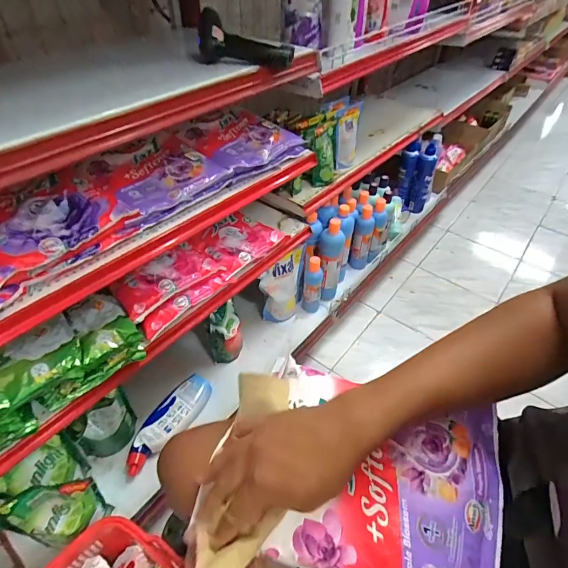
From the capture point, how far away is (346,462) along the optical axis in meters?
0.300

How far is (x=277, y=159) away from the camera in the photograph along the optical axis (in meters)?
0.764

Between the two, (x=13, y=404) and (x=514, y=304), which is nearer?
(x=514, y=304)

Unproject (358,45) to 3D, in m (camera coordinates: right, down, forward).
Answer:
(0.170, -0.545, 0.857)

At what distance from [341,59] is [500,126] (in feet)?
5.200

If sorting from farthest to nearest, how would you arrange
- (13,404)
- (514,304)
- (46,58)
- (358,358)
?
(358,358) → (46,58) → (13,404) → (514,304)

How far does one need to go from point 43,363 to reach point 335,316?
30.58 inches

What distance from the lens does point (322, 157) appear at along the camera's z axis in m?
0.978

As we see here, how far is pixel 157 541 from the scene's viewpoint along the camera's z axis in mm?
624

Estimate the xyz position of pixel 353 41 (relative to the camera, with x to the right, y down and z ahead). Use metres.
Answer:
(0.157, -0.548, 0.847)

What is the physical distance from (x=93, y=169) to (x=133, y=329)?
28.1 centimetres

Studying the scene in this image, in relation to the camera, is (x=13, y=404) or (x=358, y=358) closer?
(x=13, y=404)

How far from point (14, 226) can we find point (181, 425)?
526 mm

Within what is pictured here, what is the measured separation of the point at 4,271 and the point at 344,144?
2.820 feet

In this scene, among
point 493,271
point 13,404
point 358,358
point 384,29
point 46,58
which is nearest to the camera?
point 13,404

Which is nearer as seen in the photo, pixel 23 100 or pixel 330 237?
pixel 23 100

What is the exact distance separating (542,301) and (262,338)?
775mm

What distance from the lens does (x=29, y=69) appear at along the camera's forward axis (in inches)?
27.99

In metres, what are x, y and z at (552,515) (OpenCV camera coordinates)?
(0.217, 0.188, 0.304)

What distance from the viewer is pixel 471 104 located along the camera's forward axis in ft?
5.744

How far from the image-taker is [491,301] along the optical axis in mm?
1317

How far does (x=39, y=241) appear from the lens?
1.681 ft

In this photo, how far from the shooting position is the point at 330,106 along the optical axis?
1.009m
